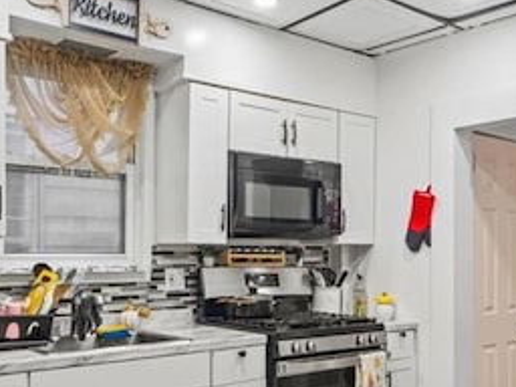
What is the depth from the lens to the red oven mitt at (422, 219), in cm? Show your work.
Opposite edges: (424, 187), (416, 253)
True size across the line of sight ~ 38.9 cm
Apparent size = sqrt((424 - 416)**2 + (253 - 187)**2) = 66 px
Focal length ~ 670 px
Distance from the camera = focal length * true size / apparent size = 670 * 38.9 / 66 = 394.9 cm
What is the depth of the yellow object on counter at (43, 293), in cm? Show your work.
Opposite edges: (51, 268), (33, 315)
True size across the line of sight ~ 22.4 cm
Apparent size = sqrt((51 - 33)**2 + (315 - 268)**2) = 50 px
Distance from the camera = focal length * true size / apparent size = 670 * 22.4 / 50 = 300.2 cm
